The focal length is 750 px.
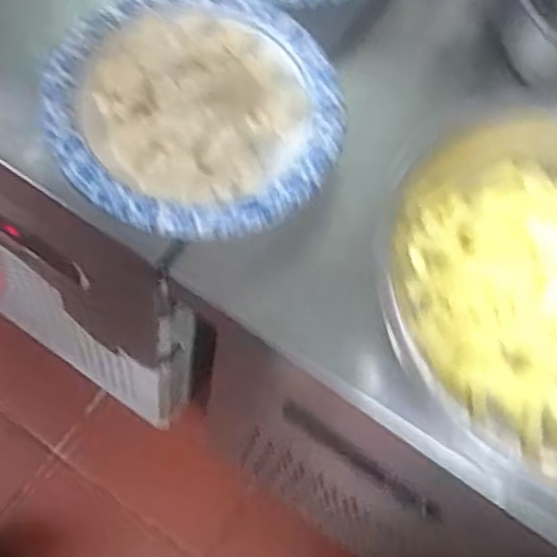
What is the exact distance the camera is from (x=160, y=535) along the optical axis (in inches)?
46.40

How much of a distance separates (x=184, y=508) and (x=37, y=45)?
823mm

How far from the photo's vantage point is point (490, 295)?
1.782 feet

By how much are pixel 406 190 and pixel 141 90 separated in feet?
0.680

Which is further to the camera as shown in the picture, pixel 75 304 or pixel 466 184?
pixel 75 304

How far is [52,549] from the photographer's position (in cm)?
114.0

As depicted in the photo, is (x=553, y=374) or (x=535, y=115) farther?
(x=535, y=115)

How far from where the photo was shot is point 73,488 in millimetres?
1182

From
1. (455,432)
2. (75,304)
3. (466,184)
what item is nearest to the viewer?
(455,432)

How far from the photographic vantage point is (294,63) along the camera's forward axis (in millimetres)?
572

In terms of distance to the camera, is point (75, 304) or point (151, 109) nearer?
point (151, 109)

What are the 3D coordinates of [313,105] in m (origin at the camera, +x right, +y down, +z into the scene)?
(0.025, -0.129, 0.558)

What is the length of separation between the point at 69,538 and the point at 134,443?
17.0cm

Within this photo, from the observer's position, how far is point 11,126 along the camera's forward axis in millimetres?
566

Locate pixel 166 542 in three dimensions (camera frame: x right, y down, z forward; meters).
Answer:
(-0.175, 0.408, 1.176)

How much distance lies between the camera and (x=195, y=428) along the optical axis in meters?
1.226

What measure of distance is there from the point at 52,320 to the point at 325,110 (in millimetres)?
512

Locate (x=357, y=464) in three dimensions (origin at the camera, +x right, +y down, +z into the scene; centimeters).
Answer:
(7.2, 17.1, 70.8)

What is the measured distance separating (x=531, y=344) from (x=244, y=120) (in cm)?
25.5

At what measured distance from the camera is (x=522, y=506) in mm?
492

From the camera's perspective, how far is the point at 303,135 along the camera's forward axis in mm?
548

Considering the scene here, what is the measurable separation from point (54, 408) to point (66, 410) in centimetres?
2.1

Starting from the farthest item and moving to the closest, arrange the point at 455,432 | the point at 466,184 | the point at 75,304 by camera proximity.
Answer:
the point at 75,304 > the point at 466,184 > the point at 455,432
